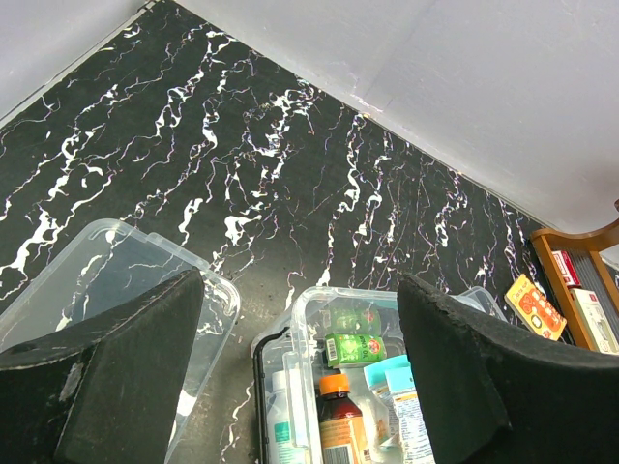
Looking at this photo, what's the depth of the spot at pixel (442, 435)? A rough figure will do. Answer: Approx. 102 millimetres
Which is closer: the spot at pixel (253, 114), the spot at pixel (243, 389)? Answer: The spot at pixel (243, 389)
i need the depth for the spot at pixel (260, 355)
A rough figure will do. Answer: Approx. 374 millimetres
